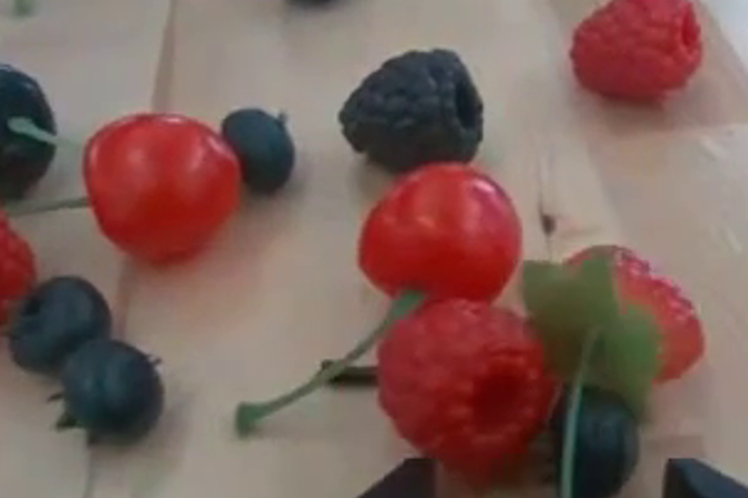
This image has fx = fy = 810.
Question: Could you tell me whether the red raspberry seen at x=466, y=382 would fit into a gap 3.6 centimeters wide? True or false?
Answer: True

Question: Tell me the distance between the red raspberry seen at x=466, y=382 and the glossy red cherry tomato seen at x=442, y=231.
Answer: Approx. 2.8 centimeters

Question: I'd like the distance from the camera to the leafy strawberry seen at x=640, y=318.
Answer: Approx. 10.8 centimeters

